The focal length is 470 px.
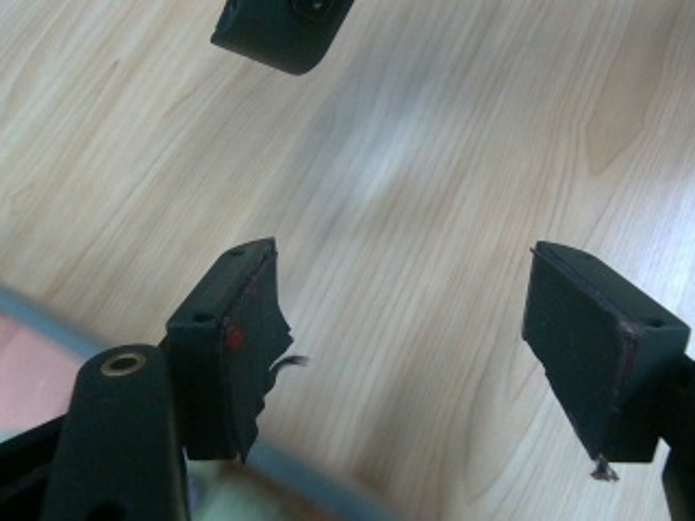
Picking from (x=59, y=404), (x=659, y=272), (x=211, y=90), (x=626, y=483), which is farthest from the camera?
(x=211, y=90)

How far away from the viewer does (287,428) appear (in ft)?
0.651

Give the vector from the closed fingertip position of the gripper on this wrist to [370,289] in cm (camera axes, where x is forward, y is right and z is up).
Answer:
(9.9, -0.2, -0.6)

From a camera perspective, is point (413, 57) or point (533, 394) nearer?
point (533, 394)

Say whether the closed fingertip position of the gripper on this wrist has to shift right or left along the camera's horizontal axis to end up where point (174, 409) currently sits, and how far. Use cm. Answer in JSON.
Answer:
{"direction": "left", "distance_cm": 3.6}

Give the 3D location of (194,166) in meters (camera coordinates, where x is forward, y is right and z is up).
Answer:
(0.256, -0.082, 0.051)

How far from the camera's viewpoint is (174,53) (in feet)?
0.949

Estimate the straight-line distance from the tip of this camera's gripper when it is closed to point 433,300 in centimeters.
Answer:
9.5

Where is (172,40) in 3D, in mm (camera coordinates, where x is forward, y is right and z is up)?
(294, -108, 137)

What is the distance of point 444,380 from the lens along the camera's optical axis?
0.630ft

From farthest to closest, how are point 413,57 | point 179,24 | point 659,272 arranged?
point 179,24 > point 413,57 > point 659,272

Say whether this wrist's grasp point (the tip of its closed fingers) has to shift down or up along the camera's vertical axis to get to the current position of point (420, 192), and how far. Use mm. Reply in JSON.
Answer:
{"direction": "up", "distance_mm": 40}

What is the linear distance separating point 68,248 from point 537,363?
24.0cm

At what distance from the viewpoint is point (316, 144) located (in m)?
0.245

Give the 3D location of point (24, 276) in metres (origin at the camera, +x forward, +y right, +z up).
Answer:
(0.254, -0.171, -0.009)

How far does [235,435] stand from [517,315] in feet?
0.483

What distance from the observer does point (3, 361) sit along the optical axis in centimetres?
23.6

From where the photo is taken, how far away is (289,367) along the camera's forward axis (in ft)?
0.680

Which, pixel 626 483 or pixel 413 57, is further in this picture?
pixel 413 57

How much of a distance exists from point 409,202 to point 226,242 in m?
0.092

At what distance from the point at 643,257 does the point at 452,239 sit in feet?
0.259

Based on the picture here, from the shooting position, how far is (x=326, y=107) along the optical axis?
0.826 feet

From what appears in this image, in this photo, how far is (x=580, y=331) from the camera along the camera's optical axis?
8.4 cm

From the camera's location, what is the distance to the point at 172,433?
58mm

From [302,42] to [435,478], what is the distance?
159mm

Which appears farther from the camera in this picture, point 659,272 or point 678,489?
point 659,272

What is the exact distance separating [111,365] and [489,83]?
0.732 feet
